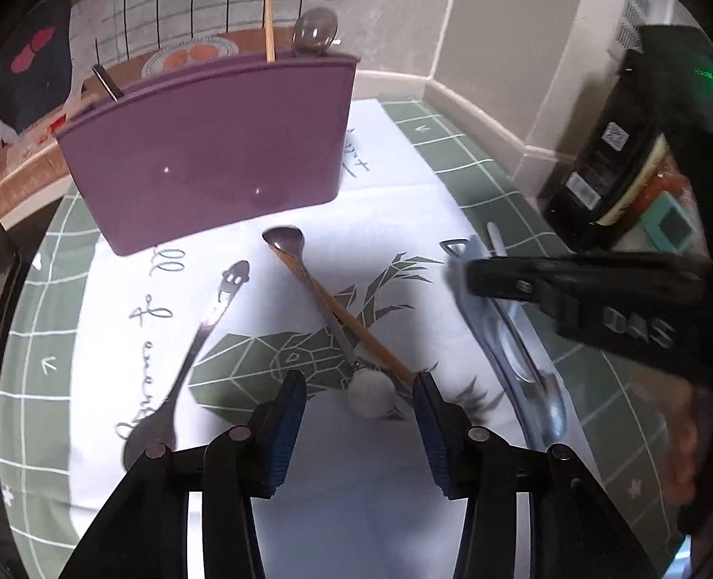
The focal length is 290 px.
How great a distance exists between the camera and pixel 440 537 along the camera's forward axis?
93 mm

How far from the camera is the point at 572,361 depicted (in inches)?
5.97

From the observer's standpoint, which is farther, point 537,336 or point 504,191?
point 504,191

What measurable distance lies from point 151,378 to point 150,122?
134 mm

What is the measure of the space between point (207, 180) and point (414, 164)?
0.598ft

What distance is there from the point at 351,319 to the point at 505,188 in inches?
7.47

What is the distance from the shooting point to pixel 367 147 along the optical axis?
263 millimetres

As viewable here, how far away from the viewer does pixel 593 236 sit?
20.7cm

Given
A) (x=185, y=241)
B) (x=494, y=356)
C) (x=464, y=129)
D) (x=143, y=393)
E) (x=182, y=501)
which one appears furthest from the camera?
(x=464, y=129)

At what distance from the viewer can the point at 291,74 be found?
12.0 cm

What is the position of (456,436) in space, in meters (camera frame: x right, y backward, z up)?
(0.028, -0.072, -0.042)

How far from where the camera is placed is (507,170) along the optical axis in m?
0.242

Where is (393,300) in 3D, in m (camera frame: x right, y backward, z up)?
(0.021, -0.167, -0.006)

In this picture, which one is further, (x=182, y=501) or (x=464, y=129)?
(x=464, y=129)

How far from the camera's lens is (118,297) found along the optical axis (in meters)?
0.142

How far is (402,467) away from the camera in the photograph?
11.3cm

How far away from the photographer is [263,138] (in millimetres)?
146

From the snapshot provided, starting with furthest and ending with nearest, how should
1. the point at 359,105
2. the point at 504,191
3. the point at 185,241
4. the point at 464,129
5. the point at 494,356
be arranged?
the point at 359,105 → the point at 464,129 → the point at 504,191 → the point at 185,241 → the point at 494,356

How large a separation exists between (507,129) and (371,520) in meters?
0.337

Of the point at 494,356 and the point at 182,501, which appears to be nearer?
the point at 182,501

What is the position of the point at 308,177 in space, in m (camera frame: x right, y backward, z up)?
(-0.032, -0.182, 0.075)

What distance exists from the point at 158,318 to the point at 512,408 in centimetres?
20.5

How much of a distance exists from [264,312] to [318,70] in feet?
0.448
